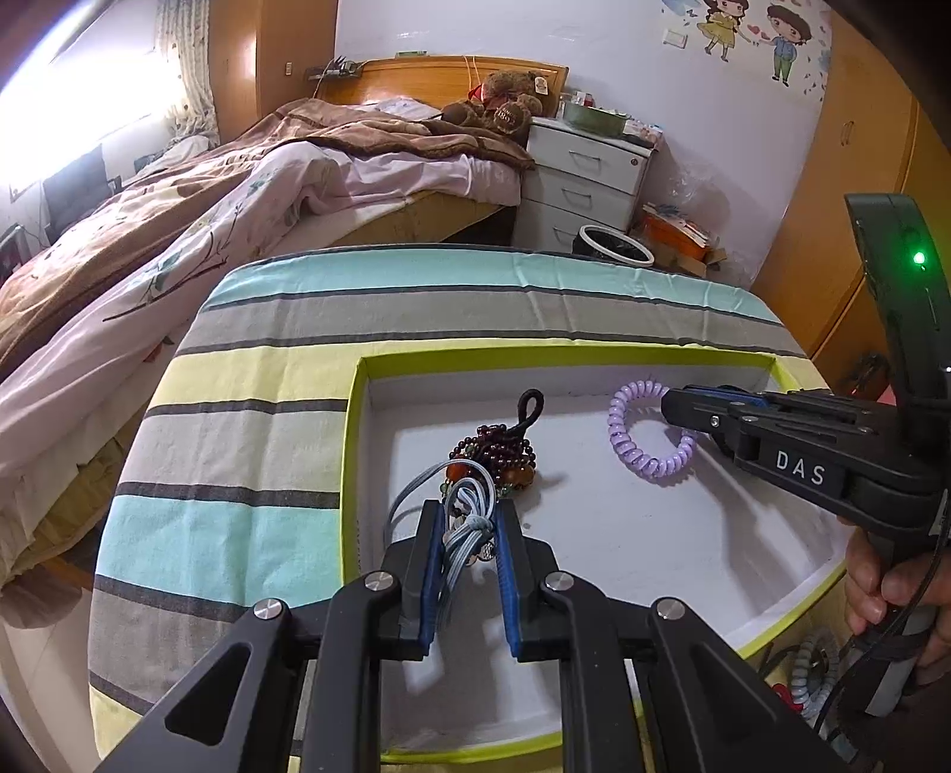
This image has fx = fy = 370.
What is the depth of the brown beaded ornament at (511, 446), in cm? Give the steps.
True size ≈ 2.6 cm
Endpoints: (495, 425), (534, 476)
Size in the image = √((534 − 495)² + (476 − 425)²) = 64 px
Depth = focal length × true size ÷ size in the image = 370 × 2.6 ÷ 64 = 15.0 cm
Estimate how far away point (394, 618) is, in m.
0.07
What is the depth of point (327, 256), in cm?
25.6
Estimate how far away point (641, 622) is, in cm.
6.4
